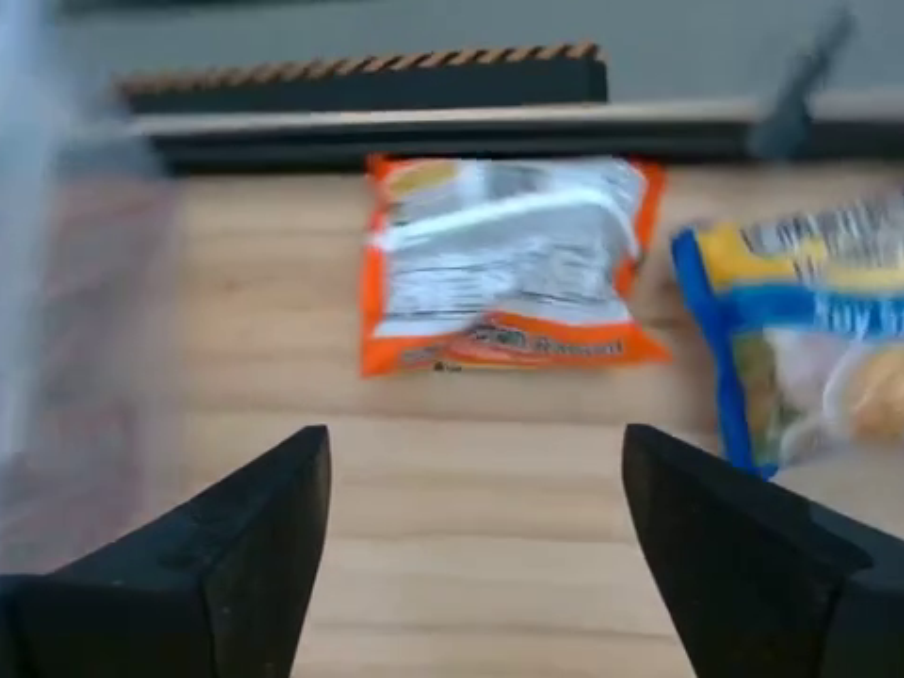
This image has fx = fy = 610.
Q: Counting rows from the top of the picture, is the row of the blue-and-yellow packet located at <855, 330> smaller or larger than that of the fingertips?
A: Smaller.
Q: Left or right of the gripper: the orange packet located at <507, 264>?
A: right
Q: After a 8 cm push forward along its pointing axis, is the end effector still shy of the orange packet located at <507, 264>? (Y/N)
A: Y.
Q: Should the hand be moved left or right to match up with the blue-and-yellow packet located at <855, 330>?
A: right
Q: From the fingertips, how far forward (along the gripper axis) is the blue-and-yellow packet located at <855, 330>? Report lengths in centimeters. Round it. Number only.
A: 14
